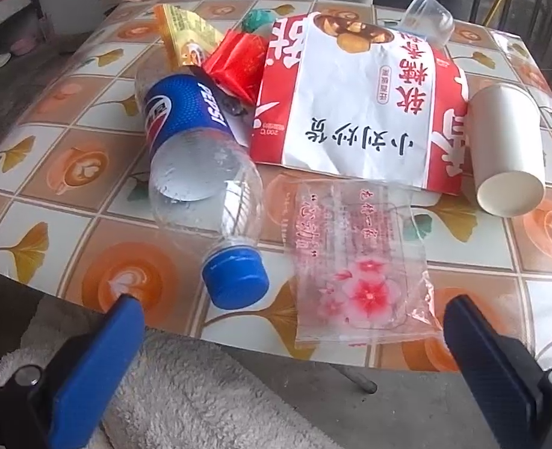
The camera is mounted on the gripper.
measured depth of the surface at (371, 196) ... 25.3 centimeters
farther from viewpoint the surface at (338, 332) vs the surface at (325, 245) ... the surface at (325, 245)
distance from camera to the surface at (192, 55) ... 24.9 centimeters
the surface at (247, 407) depth (from camera) ... 23.9 centimeters
the surface at (196, 36) camera range ... 26.3 centimeters
3D dist the surface at (325, 245) to the surface at (371, 196) ... 5.3 centimeters
